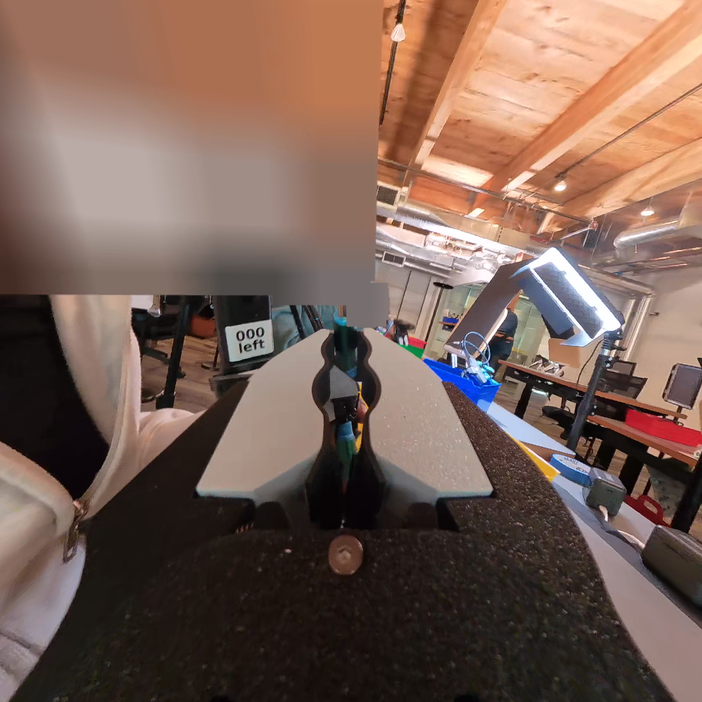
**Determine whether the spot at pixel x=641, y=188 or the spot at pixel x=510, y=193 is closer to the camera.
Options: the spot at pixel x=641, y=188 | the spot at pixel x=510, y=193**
the spot at pixel x=641, y=188

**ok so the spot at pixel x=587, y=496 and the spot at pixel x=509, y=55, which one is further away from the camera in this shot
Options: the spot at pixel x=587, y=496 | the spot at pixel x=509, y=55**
the spot at pixel x=509, y=55

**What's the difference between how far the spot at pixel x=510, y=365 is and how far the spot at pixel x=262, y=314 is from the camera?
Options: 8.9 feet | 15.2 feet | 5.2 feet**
8.9 feet

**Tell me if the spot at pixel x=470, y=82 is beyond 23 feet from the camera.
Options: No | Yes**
No

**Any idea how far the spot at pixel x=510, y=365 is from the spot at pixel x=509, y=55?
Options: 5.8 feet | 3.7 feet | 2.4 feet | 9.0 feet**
9.0 feet

